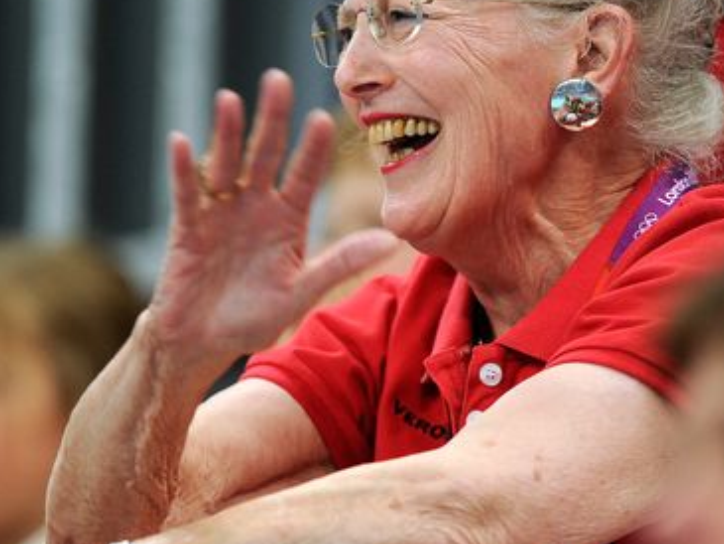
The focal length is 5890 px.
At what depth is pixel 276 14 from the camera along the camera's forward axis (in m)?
12.2

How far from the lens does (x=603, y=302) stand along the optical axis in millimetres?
5204

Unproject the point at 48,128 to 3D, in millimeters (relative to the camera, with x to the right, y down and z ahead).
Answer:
(-656, -301, 12341)

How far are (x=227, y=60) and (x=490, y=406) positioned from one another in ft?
23.0

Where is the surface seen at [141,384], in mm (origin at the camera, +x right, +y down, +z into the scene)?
(-204, 104, 5470)

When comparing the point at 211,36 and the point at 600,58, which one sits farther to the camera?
the point at 211,36

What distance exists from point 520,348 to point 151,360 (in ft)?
1.12

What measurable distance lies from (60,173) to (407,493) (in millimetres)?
7507

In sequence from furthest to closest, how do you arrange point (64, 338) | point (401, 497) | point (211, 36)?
point (211, 36) > point (64, 338) > point (401, 497)

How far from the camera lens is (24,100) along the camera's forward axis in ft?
41.9

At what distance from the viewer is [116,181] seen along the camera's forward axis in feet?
40.9

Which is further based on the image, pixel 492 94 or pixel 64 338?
pixel 64 338

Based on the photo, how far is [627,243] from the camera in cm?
552

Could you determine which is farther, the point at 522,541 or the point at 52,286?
the point at 52,286

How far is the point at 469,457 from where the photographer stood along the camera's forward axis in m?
4.85

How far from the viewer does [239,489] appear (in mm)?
5741

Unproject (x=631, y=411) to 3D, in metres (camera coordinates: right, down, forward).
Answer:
(0.23, 0.12, 4.97)

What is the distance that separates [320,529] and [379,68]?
973 mm

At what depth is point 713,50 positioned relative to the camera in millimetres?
5850

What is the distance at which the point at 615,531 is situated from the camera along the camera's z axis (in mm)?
4980

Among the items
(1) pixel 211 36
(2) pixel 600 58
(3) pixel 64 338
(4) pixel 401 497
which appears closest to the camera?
(4) pixel 401 497

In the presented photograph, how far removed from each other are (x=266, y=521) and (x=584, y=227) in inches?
38.2

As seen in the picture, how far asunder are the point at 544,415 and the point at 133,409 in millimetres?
674
